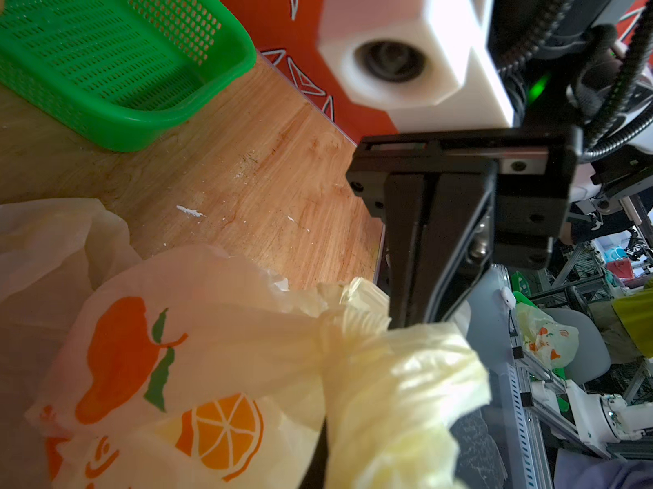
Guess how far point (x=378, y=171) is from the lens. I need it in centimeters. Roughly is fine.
The z-distance from the camera to point (x=378, y=171) is 13 cm.
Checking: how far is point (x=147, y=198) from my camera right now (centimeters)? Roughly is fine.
In camera coordinates, point (x=147, y=198) has a depth of 33 cm.
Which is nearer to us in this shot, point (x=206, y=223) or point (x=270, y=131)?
Of point (x=206, y=223) and point (x=270, y=131), the lower depth value goes to point (x=206, y=223).
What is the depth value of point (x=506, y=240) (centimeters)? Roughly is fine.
Point (x=506, y=240) sits 14 cm from the camera.
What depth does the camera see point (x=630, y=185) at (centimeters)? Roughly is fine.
Relative to the camera, point (x=630, y=185) sits at a depth of 29 cm.
